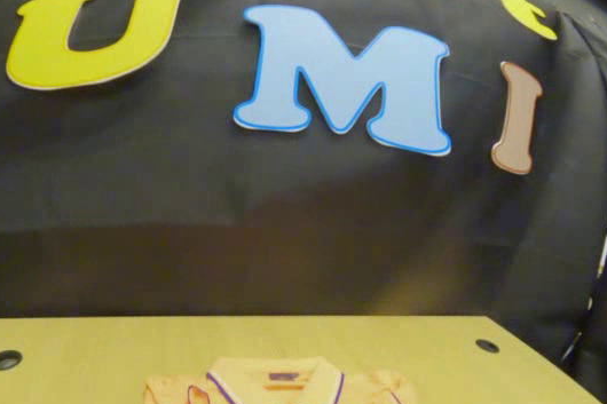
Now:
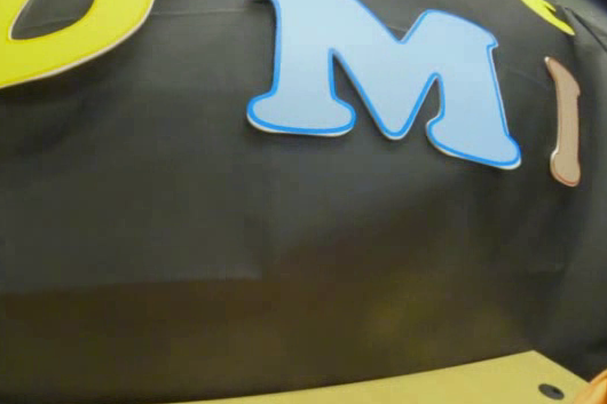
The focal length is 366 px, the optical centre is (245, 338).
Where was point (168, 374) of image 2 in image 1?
[167, 293]
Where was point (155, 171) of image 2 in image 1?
[168, 152]
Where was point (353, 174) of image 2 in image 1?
[308, 157]
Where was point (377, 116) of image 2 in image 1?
[328, 116]
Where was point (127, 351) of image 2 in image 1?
[139, 274]
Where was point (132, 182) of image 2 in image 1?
[152, 159]
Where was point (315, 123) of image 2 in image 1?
[281, 122]
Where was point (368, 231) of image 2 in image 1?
[318, 199]
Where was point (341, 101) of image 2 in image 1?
[302, 106]
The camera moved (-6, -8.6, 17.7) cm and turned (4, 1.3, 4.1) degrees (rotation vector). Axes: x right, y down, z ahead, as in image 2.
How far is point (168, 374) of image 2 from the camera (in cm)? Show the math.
In image 1: (167, 293)
Lens distortion: too large to triangulate
Depth ≈ 44.2 cm
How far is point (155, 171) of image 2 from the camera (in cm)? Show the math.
In image 1: (168, 152)
Lens distortion: too large to triangulate
Depth ≈ 34.4 cm
